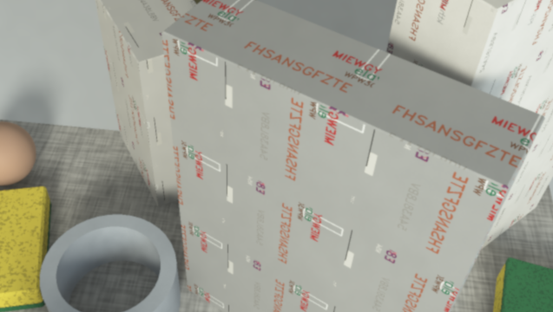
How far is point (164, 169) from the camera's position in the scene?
1.802 feet

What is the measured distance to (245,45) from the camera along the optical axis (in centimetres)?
33.2

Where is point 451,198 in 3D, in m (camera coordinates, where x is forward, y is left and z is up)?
(0.299, -0.078, -0.019)

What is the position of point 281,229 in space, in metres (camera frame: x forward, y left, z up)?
(0.393, -0.003, -0.043)

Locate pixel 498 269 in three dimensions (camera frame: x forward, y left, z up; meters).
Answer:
(0.556, -0.182, -0.094)

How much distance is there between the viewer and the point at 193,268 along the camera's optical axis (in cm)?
49.6

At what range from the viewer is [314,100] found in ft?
1.01

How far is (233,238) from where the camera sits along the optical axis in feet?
1.42

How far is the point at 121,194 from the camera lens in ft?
1.93

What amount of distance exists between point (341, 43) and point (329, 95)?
4.0 centimetres

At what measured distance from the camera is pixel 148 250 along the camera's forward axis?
51.7 centimetres

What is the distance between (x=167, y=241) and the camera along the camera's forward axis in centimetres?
50.0

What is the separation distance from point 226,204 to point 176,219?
0.572ft

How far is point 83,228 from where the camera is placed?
50.4cm
